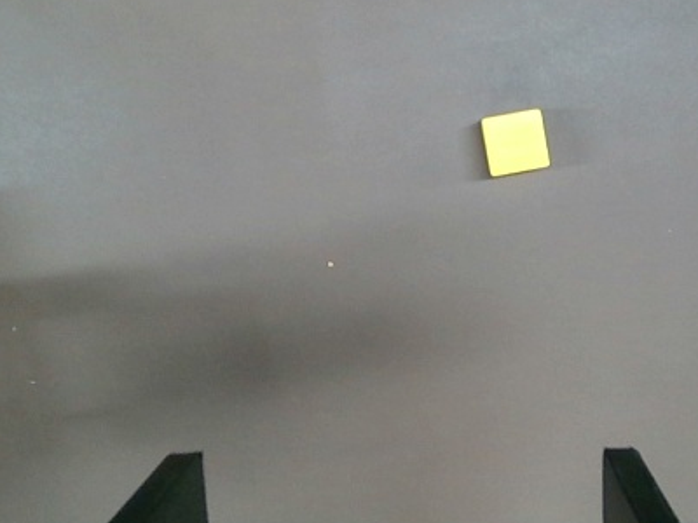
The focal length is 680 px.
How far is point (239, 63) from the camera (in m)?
0.601
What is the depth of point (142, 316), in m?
0.637
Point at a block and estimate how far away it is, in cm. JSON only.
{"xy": [515, 142], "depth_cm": 57.0}
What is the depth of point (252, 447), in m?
0.653
